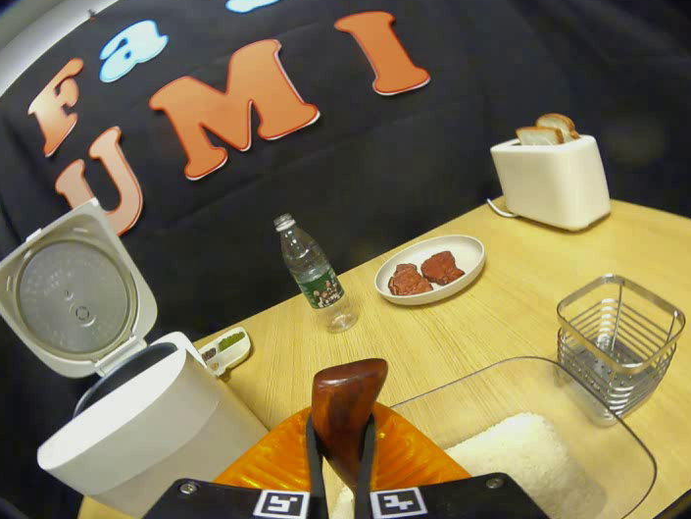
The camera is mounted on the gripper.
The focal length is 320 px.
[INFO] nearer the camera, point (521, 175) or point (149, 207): Point (521, 175)
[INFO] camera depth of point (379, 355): 414 mm
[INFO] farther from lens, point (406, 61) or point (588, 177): Point (406, 61)
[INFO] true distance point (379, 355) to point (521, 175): 429 mm
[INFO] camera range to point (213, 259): 766 mm
